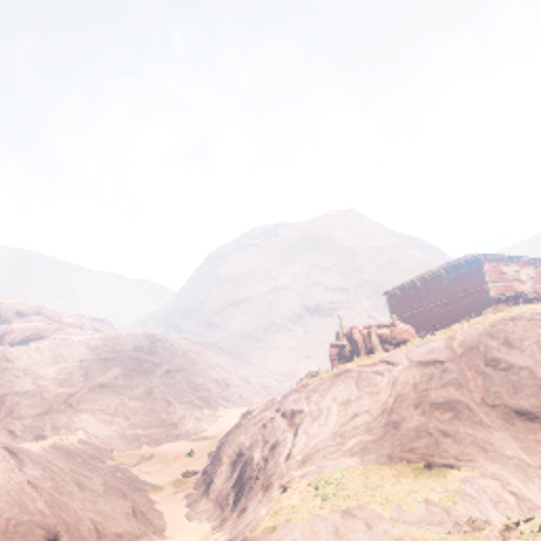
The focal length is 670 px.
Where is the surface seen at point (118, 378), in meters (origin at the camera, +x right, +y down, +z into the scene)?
(-14.35, 10.45, 61.59)

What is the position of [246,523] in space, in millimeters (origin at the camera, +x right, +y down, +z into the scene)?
(-988, 10714, 26694)

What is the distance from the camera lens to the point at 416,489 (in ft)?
74.5

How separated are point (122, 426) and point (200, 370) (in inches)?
488

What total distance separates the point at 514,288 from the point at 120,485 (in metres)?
31.5

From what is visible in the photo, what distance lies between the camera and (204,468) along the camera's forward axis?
137ft

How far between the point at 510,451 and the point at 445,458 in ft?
7.64

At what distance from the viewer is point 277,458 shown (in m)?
30.9

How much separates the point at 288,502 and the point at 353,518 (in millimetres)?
4499

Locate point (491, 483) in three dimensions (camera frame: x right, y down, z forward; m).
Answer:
(7.79, 7.63, 23.24)

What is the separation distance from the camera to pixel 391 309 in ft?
175

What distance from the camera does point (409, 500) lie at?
21963mm

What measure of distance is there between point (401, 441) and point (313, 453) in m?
4.12

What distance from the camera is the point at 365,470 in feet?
84.9

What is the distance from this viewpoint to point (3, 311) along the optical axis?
6984cm

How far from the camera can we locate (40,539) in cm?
2491

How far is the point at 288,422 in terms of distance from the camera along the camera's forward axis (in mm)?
33360

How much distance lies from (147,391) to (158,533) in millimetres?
29958
